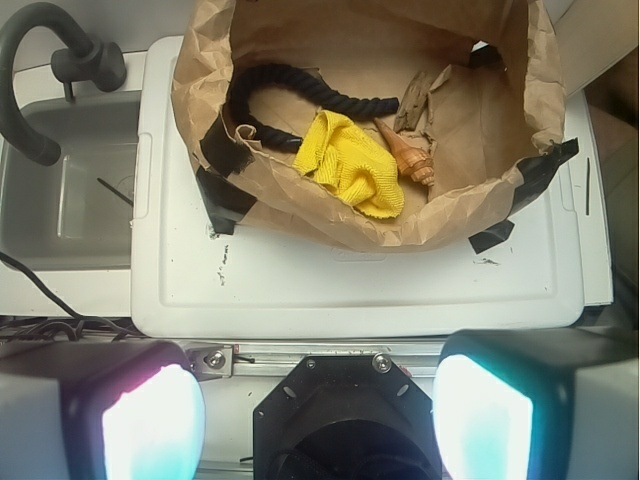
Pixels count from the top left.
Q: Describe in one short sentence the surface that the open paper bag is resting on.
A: The paper bag is resting on a white plastic lid or board beside a sink.
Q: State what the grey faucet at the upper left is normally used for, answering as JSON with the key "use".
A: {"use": "dispensing water into a sink"}
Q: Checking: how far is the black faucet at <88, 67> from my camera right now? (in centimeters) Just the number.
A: 28.0
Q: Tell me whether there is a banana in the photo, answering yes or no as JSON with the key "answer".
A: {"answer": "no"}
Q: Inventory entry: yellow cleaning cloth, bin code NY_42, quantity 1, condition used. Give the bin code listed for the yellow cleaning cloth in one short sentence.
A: The bin code for the yellow cleaning cloth is NY_42.
